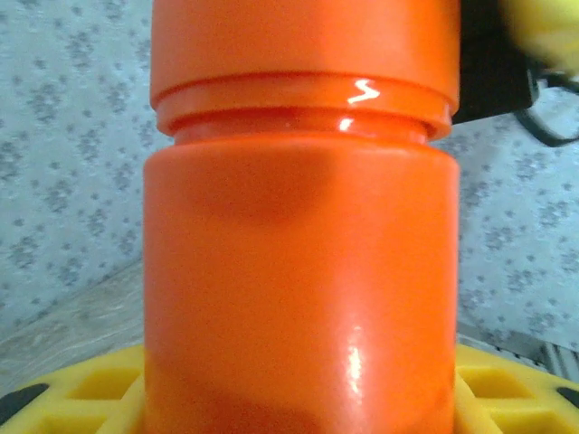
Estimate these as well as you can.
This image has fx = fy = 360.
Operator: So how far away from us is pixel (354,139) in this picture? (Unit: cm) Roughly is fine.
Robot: 5 centimeters or so.
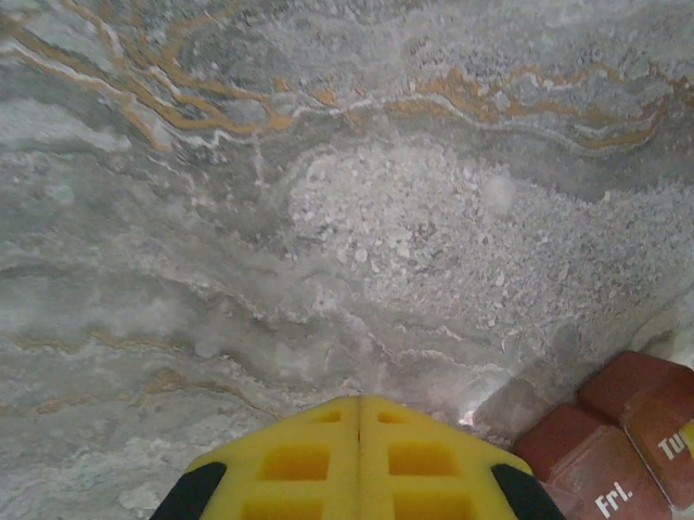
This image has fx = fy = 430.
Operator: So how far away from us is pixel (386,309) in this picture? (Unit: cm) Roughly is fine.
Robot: 13 centimeters or so.
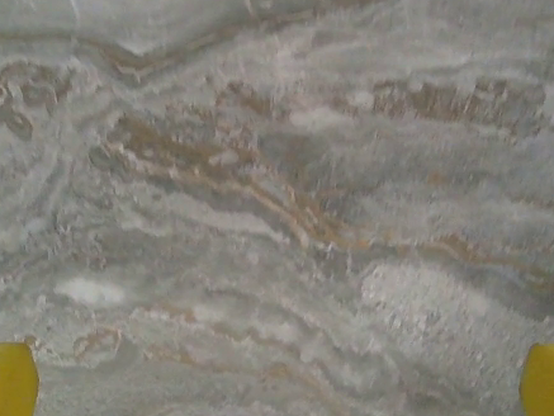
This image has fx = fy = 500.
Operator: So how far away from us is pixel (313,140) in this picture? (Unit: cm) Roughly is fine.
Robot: 29 centimeters or so.
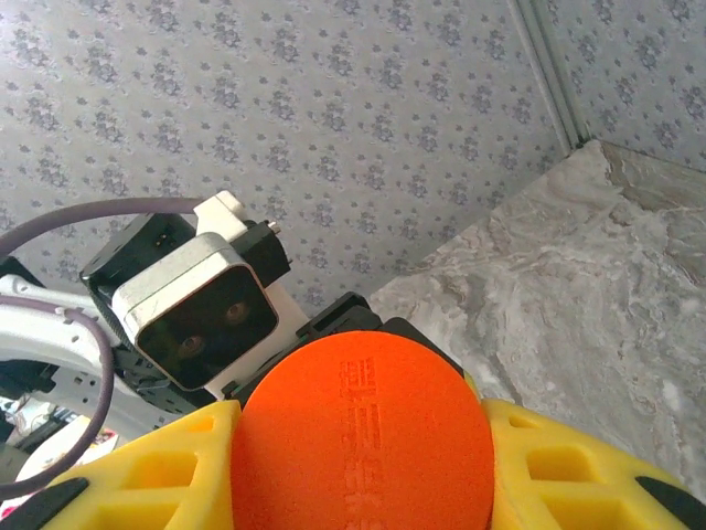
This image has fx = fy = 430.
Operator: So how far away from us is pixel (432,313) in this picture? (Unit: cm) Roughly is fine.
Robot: 69 centimeters or so.
